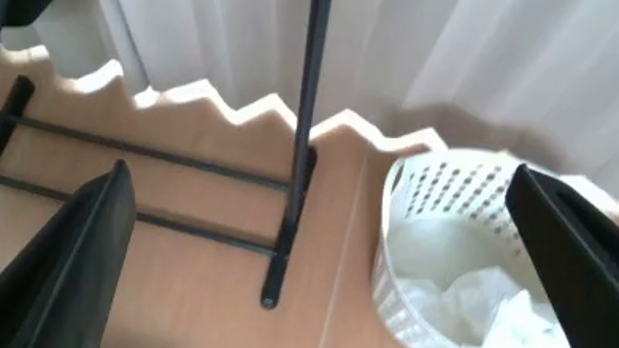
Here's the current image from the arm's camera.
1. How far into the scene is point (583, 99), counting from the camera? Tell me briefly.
The depth of point (583, 99) is 105.5 centimeters.
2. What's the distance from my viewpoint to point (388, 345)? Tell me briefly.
From where the picture was taken, point (388, 345) is about 117.0 centimeters away.
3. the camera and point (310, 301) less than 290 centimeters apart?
Yes.
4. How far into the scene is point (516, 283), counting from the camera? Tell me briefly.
Relative to the camera, point (516, 283) sits at a depth of 115.0 centimeters.
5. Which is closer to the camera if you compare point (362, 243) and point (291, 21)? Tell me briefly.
Of the two, point (362, 243) and point (291, 21), the one nearest the camera is point (291, 21).
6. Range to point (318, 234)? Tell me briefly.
The camera is separated from point (318, 234) by 127.0 centimeters.
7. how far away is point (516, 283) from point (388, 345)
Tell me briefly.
The estimated distance from point (516, 283) to point (388, 345) is 32.0 centimeters.
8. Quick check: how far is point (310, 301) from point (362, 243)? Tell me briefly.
Going straight from point (310, 301) to point (362, 243) covers 19.5 centimeters.
